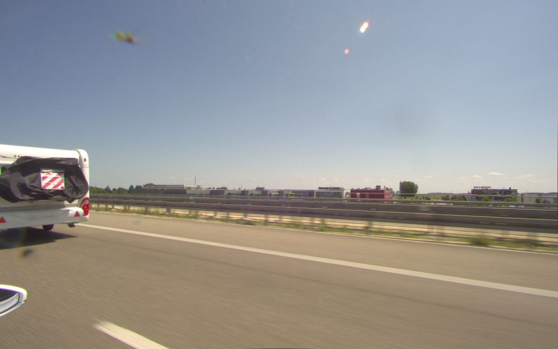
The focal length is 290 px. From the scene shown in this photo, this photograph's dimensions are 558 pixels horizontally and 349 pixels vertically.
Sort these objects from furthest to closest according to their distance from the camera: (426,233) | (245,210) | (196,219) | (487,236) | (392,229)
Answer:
1. (196,219)
2. (245,210)
3. (392,229)
4. (426,233)
5. (487,236)

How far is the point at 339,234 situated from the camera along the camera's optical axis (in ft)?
29.4

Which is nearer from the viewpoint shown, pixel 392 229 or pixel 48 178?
pixel 48 178

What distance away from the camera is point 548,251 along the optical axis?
6934 mm

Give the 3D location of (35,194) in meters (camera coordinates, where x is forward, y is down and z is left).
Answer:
(6.15, 0.31, 5.27)

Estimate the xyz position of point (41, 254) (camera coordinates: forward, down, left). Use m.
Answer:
(6.22, 1.57, 5.17)

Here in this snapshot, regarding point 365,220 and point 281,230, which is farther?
point 281,230

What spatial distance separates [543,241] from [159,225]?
12.5 m

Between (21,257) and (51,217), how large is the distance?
3.58 feet

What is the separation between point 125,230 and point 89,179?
2943 millimetres

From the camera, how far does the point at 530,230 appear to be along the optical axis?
682 centimetres

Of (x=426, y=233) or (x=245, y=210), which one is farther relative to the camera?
(x=245, y=210)

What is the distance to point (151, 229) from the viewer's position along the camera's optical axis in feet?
32.1

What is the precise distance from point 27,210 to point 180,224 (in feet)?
16.6

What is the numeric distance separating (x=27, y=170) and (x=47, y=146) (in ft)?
3.18

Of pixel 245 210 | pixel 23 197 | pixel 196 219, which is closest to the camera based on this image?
pixel 23 197

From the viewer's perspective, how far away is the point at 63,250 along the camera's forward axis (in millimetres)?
5425

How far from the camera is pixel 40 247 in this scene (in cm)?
694

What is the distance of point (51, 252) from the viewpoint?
254 inches

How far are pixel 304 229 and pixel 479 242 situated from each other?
5.43 metres

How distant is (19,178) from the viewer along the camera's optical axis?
6071 mm

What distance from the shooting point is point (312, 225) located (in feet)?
37.3

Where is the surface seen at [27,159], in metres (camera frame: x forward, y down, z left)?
(6.47, -0.44, 5.72)
